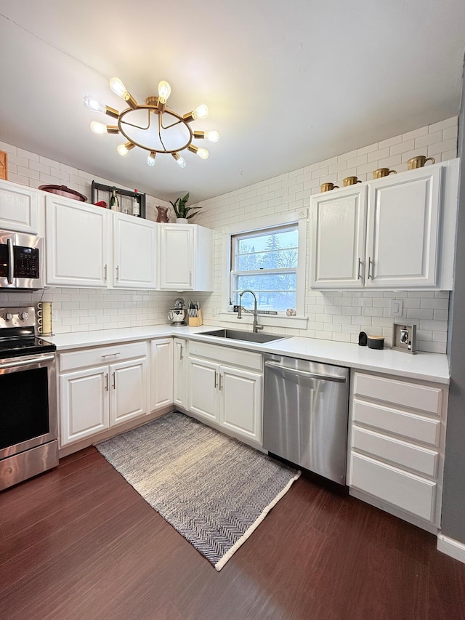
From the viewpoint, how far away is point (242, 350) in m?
2.25

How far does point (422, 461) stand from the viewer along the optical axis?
4.68 feet

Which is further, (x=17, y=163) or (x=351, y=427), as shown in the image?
(x=17, y=163)

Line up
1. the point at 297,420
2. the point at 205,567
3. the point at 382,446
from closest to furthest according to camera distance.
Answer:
1. the point at 205,567
2. the point at 382,446
3. the point at 297,420

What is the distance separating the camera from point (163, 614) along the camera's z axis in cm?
108

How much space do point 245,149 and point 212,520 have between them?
2.83 meters

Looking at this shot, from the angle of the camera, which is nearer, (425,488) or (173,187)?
(425,488)

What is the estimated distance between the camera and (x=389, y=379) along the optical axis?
1522 millimetres

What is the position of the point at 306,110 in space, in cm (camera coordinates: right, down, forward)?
(52, -140, 179)

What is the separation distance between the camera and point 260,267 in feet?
10.0

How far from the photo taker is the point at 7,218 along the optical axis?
1.99m

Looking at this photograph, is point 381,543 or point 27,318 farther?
point 27,318

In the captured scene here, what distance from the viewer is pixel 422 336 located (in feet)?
6.48

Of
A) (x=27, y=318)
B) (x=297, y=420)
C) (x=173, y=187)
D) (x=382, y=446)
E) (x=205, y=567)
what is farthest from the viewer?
(x=173, y=187)

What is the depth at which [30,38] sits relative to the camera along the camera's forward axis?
4.32ft

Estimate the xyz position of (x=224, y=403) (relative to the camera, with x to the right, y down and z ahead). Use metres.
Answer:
(-0.08, 0.88, 2.41)

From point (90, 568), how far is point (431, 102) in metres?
3.37

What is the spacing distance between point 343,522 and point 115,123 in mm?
3208

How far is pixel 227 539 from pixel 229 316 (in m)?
2.19

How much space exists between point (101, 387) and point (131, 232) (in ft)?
5.40

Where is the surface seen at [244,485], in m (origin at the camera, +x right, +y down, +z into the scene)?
(0.09, 1.26, 1.83)

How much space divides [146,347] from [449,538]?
99.7 inches

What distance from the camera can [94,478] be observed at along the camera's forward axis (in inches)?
74.9
